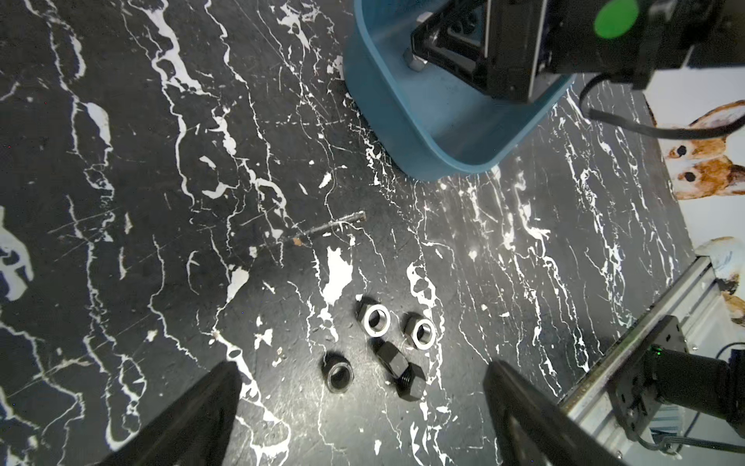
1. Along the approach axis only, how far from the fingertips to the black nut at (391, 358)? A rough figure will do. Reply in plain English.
Depth-wise, along the approach, the black nut at (391, 358) lies in front of the fingers by 7 cm.
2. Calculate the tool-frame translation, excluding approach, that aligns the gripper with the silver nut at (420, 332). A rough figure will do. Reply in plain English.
In the gripper frame, pointing the fingers straight at the silver nut at (420, 332) calls for a shift of 5 cm right and 10 cm down.
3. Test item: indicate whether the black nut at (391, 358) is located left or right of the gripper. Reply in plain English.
In this image, the black nut at (391, 358) sits on the gripper's right.
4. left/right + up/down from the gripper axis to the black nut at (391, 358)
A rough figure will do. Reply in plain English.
The sideways and vertical offset from the gripper's axis to the black nut at (391, 358) is 2 cm right and 8 cm down.
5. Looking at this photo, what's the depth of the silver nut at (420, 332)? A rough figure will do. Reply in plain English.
From where the picture was taken, the silver nut at (420, 332) is about 23 cm away.
